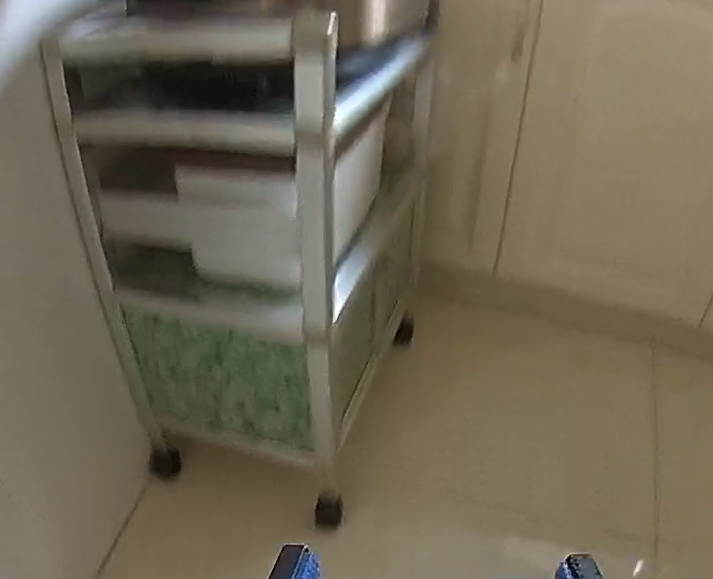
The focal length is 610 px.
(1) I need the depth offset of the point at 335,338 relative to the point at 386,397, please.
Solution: -0.284 metres
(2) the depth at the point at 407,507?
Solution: 0.836 metres
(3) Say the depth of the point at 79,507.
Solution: 0.751 metres
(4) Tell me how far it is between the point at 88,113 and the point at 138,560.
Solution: 0.567 metres
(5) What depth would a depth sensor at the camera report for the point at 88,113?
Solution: 0.606 metres
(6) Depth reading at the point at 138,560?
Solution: 0.774 metres
